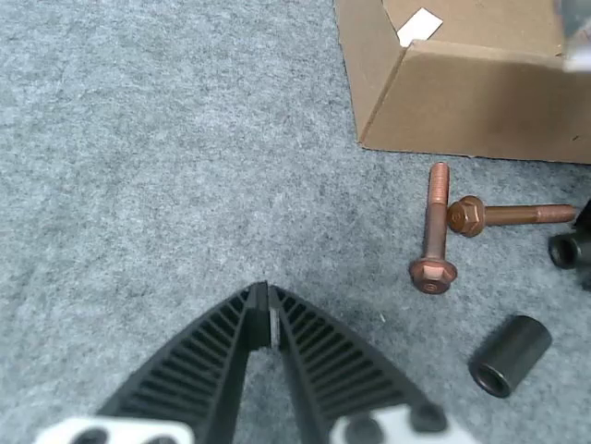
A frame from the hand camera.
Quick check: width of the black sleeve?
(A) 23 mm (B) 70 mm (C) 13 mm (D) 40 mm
(A)

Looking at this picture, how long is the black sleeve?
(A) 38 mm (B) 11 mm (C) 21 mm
(A)

